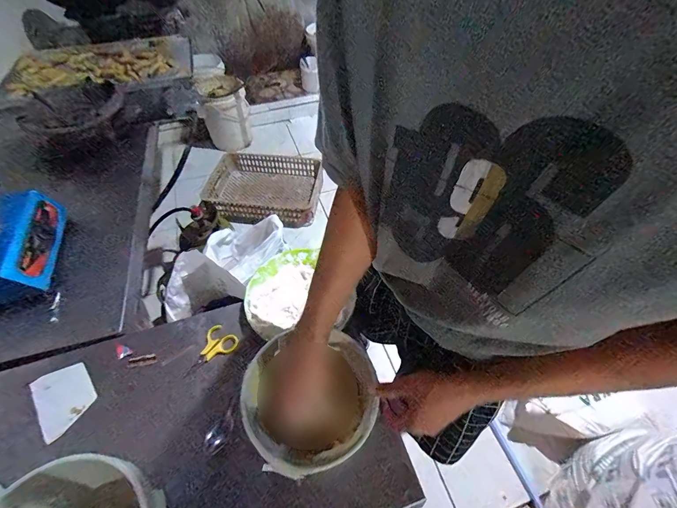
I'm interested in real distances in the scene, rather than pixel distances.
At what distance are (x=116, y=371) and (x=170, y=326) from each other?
0.376ft

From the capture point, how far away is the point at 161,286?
1.228m

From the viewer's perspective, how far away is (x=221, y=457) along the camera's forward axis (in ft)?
1.590

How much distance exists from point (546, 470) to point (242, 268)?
1231 mm

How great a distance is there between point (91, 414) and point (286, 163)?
1.592 metres

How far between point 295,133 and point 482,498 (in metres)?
2.342

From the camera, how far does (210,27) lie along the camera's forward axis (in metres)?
2.193

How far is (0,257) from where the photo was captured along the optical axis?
656mm

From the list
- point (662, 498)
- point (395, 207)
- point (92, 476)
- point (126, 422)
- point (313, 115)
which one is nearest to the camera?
point (395, 207)

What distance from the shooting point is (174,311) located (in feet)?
2.645

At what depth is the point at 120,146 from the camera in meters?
1.053

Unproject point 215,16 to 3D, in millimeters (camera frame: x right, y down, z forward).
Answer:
(-866, -1675, 2239)

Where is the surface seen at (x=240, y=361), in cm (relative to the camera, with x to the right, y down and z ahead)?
(-18.0, 20.0, 58.8)

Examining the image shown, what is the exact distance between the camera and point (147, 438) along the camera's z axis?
513 mm

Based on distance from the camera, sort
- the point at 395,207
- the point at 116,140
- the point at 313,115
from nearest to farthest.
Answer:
the point at 395,207 → the point at 116,140 → the point at 313,115

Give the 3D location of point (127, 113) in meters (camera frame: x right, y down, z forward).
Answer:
(-0.635, -0.424, 0.959)

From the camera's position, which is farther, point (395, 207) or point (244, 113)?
point (244, 113)

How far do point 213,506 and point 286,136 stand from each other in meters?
2.284

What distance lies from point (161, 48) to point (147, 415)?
62.74 inches

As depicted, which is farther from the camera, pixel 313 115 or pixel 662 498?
pixel 313 115

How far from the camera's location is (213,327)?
0.638 meters

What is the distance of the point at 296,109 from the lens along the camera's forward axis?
2398 mm

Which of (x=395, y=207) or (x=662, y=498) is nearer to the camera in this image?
(x=395, y=207)
